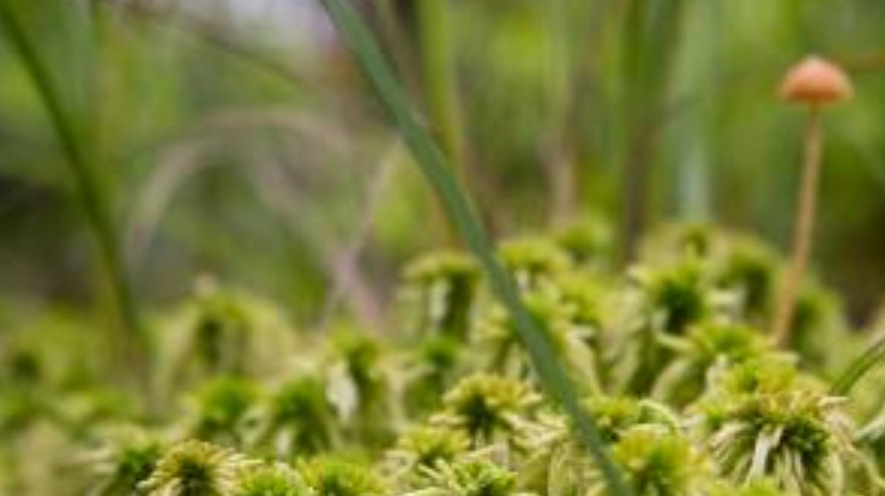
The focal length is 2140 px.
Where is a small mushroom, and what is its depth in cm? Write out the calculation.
Location: (814, 97)
Edges: (784, 341), (820, 58)
Size in the image = √((820 − 784)² + (341 − 58)²) = 285 px
Real size ≈ 4.8 cm
Depth = focal length × real size / size in the image = 2140 × 4.8 / 285 = 36.0 cm
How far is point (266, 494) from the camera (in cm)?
27.8
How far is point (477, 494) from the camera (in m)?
0.28
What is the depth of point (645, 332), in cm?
34.8
